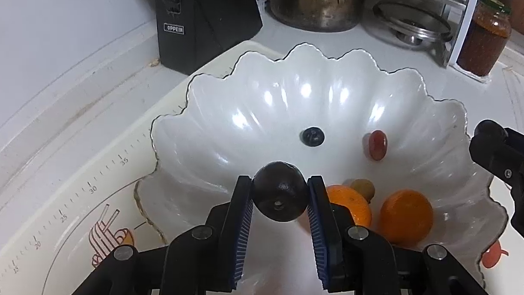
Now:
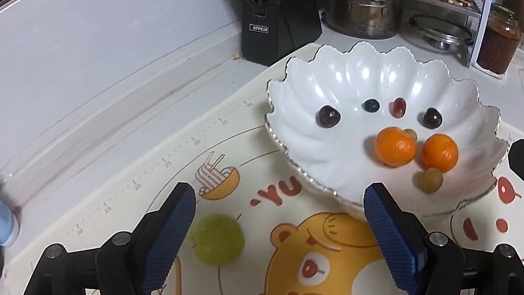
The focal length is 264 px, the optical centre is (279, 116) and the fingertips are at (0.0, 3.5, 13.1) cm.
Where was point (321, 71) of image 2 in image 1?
[241, 91]
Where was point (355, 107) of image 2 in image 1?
[291, 139]
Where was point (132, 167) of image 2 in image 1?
[33, 217]
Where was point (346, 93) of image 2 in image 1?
[281, 118]
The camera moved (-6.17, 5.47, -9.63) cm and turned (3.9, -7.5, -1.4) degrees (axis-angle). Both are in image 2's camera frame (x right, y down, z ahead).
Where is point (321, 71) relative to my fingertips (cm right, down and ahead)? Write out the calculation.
Match in image 1: (241, 91)
Lens distortion: small
Corrected for the turn = (241, 91) rotated by (-3.9, 7.5, 1.4) degrees = (276, 109)
Parallax in x = 276 - 321 = -45 px
Pixels from centre = 276 - 279 = -3 px
Depth = (focal length * move right - pixels from centre * move ahead) / parallax = (264 * (-6.17) - (-3) * (-9.63)) / (-45) = (-1628.88 - 28.89) / (-45) = -1657.77 / (-45) = 36.8 cm
Right of the camera: about 6.0 cm
Down from the camera: about -6.4 cm
From the fingertips = (right, down, depth) - fingertips = (6.0, -6.4, 36.8) - (0.0, 3.5, 13.1) = (6.0, -9.9, 23.7) cm
Between the fingers? no
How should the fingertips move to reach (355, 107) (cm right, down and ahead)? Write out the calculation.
Match in image 1: (291, 139)
Lens distortion: small
Corrected for the turn = (291, 139) rotated by (-3.9, 7.5, 1.4) degrees = (325, 158)
Parallax in y = 158 - 107 = 51 px
Pixels from centre = 158 - 116 = 42 px
Depth = (focal length * move down - pixels from centre * move ahead) / parallax = (264 * 5.47 - 42 * (-9.63)) / 51 = (1444.08 - (-404.46)) / 51 = 1848.54 / 51 = 36.2 cm
Right of the camera: about 10.8 cm
Down from the camera: about -1.3 cm
From the fingertips = (right, down, depth) - fingertips = (10.8, -1.3, 36.2) - (0.0, 3.5, 13.1) = (10.8, -4.8, 23.1) cm
Between the fingers? no
